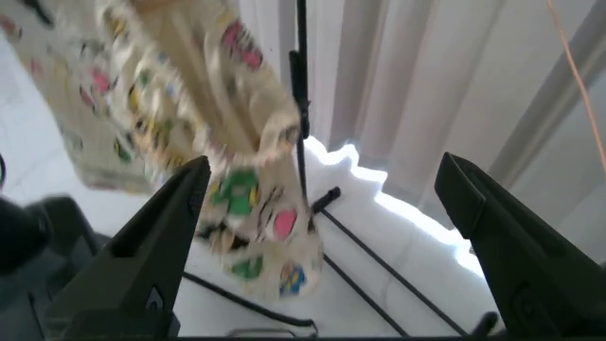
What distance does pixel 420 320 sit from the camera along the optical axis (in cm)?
101.5

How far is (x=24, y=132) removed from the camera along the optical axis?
1644 mm

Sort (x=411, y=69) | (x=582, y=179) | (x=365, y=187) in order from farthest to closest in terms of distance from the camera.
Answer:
1. (x=365, y=187)
2. (x=411, y=69)
3. (x=582, y=179)

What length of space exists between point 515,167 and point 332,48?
77.7 centimetres

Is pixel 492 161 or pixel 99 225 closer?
pixel 492 161

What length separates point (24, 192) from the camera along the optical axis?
4.619 feet

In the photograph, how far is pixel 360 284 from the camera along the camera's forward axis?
110.3 cm

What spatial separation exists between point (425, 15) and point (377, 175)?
27.42 inches

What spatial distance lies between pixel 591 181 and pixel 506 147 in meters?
0.20

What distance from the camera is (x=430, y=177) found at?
1152 mm

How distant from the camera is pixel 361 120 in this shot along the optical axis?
1378mm

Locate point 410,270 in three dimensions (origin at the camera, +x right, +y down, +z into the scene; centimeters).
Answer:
(40.4, 37.7, 112.5)

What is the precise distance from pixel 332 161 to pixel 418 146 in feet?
1.40

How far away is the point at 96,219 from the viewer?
4.183 ft

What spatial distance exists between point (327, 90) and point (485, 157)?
72.6cm

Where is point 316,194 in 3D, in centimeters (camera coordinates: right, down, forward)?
(7.1, 11.6, 135.0)

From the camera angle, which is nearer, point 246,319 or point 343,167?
point 246,319

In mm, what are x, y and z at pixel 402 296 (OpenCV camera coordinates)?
(357, 451, 1067)

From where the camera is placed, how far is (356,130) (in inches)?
56.45

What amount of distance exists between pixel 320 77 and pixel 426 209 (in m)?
0.74

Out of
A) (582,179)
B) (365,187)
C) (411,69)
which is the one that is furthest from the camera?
(365,187)

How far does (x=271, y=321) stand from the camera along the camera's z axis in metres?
1.03

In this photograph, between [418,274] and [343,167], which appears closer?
[418,274]
